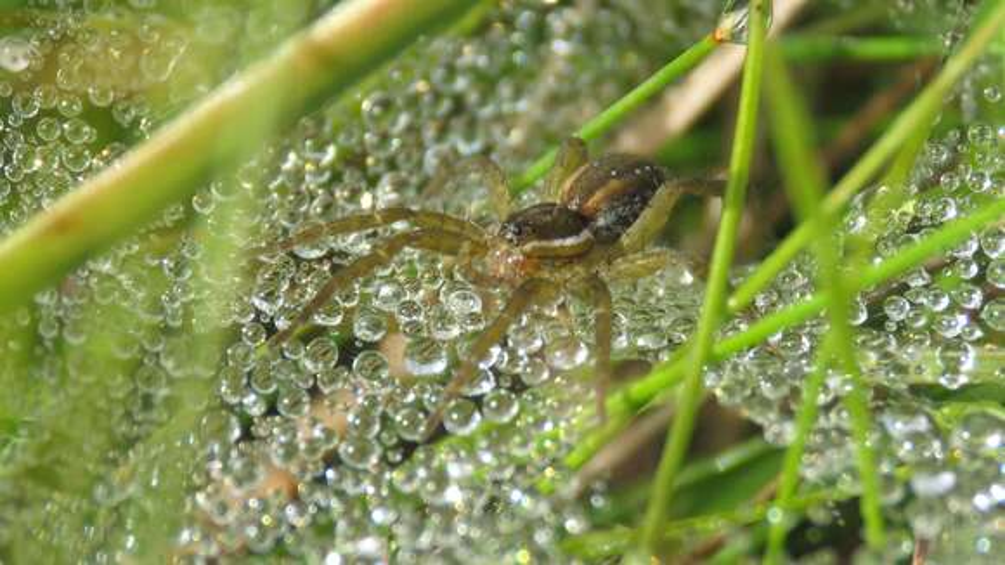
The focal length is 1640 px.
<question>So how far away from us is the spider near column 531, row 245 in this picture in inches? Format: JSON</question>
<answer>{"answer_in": 2.7}</answer>
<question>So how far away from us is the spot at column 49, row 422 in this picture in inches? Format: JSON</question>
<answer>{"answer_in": 2.4}</answer>
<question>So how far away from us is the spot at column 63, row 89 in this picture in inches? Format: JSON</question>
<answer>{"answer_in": 2.7}</answer>
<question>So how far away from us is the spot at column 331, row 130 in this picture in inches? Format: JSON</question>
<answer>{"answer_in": 2.9}</answer>
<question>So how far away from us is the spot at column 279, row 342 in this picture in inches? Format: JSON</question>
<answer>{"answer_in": 2.3}</answer>
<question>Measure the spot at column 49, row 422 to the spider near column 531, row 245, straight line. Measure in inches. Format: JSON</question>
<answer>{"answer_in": 0.8}</answer>
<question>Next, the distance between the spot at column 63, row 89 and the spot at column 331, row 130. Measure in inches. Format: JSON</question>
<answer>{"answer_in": 0.5}</answer>
